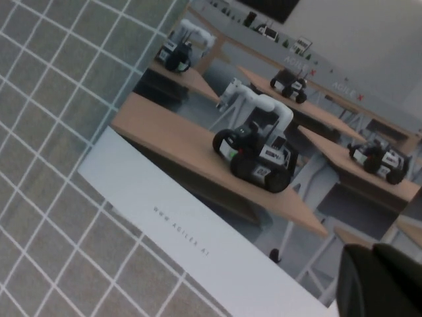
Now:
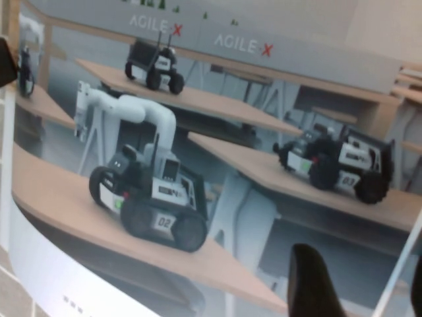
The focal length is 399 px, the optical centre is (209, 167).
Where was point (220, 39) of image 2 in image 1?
[336, 84]
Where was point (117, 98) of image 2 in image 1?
[258, 94]
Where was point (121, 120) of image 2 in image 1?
[256, 107]
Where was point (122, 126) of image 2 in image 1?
[255, 111]
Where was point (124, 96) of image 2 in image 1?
[263, 95]
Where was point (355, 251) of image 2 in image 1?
[377, 207]
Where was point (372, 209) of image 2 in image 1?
[392, 187]
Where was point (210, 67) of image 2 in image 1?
[325, 96]
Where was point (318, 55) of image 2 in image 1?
[386, 107]
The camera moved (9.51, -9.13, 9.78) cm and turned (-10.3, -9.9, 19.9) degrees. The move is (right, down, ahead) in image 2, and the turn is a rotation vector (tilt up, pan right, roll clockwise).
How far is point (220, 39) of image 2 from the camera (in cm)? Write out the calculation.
In image 1: (336, 84)
Lens distortion: small
Without the rotation = (336, 84) rotated by (10.3, 9.9, -19.9) degrees = (372, -60)
Parallax in x = 372 - 220 = 152 px
Pixels from centre = 372 - 209 = 163 px
Depth = (focal length * move right - pixels from centre * move ahead) / parallax = (399 * 9.51 - 163 * 9.78) / 152 = (3794.49 - 1594.14) / 152 = 2200.35 / 152 = 14.5 cm
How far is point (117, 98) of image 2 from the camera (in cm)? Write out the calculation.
In image 1: (258, 94)
Lens distortion: small
Without the rotation = (258, 94) rotated by (10.3, 9.9, -19.9) degrees = (290, -12)
Parallax in x = 290 - 117 = 173 px
Pixels from centre = 290 - 209 = 81 px
Depth = (focal length * move right - pixels from centre * move ahead) / parallax = (399 * 9.51 - 81 * 9.78) / 173 = (3794.49 - 792.18) / 173 = 3002.31 / 173 = 17.4 cm
